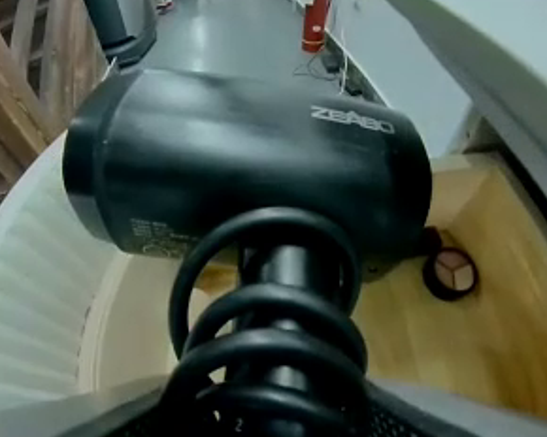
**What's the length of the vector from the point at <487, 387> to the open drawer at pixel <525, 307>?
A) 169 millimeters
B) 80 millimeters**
B)

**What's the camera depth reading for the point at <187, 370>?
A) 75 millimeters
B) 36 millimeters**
A)

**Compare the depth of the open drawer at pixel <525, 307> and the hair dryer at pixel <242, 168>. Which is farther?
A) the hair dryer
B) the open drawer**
B)

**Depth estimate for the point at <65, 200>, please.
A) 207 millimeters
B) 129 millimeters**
B)

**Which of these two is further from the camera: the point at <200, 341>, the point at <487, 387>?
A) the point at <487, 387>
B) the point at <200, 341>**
A)

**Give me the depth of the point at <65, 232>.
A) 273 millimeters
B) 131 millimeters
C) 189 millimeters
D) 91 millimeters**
B)

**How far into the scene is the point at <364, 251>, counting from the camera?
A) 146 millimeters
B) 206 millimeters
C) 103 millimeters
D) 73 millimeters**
C)

